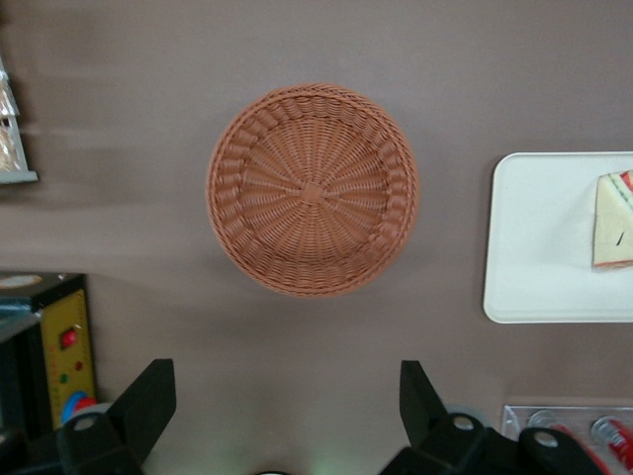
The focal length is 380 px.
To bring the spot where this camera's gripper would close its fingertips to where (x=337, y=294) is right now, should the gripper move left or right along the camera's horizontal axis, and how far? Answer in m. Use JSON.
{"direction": "right", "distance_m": 0.039}

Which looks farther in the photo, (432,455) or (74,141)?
(74,141)

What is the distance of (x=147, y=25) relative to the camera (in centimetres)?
53.5

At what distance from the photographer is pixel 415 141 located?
0.562m

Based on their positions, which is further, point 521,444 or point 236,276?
point 236,276

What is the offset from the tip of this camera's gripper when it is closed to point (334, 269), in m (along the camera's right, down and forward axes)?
(0.035, -0.012, 0.408)

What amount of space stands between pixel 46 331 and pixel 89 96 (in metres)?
0.337

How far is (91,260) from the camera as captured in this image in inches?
23.75

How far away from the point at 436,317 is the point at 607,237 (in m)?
0.284

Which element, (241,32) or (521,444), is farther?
(241,32)

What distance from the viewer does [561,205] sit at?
57.7 centimetres

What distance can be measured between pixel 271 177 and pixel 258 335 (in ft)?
0.842

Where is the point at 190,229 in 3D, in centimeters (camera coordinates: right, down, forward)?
(-19.9, -2.1, 59.2)

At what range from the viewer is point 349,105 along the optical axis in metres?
0.504

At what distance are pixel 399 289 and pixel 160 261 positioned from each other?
37.8 cm

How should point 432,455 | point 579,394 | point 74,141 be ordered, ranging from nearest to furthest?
point 432,455 → point 74,141 → point 579,394

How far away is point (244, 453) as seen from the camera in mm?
669

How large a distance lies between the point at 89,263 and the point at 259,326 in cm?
28.7

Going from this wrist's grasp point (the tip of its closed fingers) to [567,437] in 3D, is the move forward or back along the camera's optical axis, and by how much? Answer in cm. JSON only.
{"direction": "back", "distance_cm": 6.7}

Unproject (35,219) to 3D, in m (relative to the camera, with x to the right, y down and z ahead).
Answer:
(-0.441, -0.036, 0.591)

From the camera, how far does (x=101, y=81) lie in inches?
21.69

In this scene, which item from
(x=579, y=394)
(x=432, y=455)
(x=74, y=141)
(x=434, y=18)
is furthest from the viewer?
(x=579, y=394)

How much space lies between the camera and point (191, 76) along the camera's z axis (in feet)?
1.798

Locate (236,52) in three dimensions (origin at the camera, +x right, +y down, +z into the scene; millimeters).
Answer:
(-117, -269, 541)

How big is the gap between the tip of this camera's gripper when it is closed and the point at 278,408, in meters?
0.541

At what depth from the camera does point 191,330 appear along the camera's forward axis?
2.049ft

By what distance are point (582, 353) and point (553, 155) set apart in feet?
1.075
